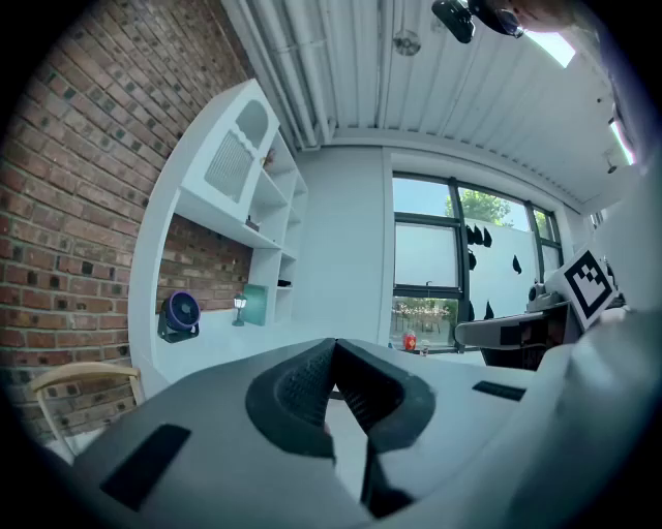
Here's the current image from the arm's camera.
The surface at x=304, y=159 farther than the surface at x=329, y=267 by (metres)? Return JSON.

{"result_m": 0.31}

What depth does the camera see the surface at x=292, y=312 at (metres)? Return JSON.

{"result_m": 1.30}

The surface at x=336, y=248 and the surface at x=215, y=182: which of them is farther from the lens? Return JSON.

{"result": "surface at x=336, y=248"}

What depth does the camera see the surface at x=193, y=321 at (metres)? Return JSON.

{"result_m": 0.48}

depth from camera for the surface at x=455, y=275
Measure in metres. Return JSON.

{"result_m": 1.54}

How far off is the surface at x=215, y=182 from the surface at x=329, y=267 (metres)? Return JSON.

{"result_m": 1.06}

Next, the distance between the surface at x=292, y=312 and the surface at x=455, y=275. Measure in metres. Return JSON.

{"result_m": 1.81}

